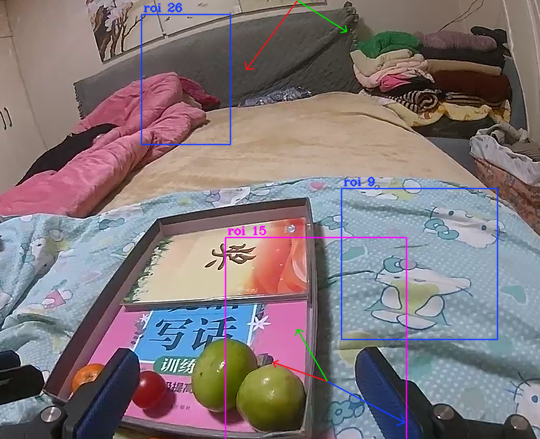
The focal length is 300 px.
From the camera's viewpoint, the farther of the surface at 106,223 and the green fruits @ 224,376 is the surface at 106,223.
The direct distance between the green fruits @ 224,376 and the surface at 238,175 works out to 478 millimetres.
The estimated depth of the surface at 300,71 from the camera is 1786 millimetres.
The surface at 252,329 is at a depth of 244 millimetres.
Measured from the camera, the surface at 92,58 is 1899 millimetres away.
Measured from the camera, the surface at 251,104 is 1728 millimetres away.
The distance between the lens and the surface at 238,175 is 606 millimetres.
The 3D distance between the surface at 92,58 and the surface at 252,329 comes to 2639 millimetres.
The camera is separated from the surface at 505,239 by 275 millimetres.
